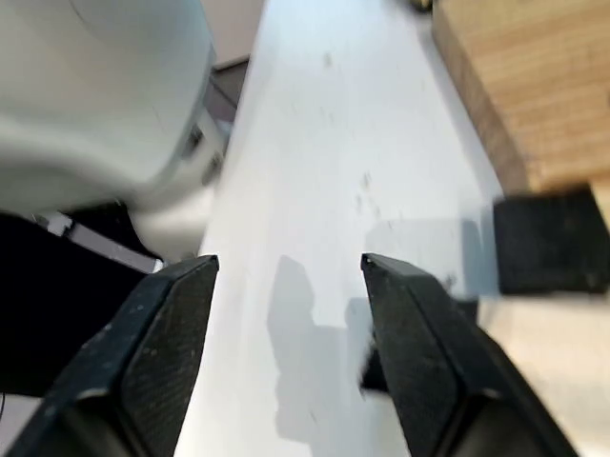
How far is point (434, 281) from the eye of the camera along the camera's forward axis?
74 mm

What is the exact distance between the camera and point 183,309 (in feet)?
0.240

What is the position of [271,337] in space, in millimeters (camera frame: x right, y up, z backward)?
(-14, -42, -131)

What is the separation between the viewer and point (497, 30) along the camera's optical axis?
134 millimetres

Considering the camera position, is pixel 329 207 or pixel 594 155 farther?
pixel 329 207

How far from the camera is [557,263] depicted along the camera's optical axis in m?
0.086

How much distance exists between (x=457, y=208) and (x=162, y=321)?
0.397 feet

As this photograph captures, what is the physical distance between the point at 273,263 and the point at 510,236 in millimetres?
100

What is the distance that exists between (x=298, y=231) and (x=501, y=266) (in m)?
0.089

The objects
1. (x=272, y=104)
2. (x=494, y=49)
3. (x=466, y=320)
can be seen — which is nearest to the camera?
(x=466, y=320)

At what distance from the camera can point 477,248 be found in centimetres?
11.7

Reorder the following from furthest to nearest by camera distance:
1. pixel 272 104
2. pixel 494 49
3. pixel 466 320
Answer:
pixel 272 104
pixel 494 49
pixel 466 320

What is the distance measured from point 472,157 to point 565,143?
3.6 centimetres

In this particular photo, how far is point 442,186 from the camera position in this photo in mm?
133

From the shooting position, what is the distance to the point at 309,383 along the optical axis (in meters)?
0.116

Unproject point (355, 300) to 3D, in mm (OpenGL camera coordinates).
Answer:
(24, -24, -125)

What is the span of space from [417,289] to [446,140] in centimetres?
10.7

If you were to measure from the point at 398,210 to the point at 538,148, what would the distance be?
0.178 ft

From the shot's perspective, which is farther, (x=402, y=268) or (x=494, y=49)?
(x=494, y=49)

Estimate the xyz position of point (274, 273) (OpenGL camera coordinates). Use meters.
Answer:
(-0.013, -0.015, -0.145)

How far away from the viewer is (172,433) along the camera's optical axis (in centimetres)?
6.8

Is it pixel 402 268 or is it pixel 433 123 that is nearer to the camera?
pixel 402 268

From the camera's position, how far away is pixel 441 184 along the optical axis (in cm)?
13.3
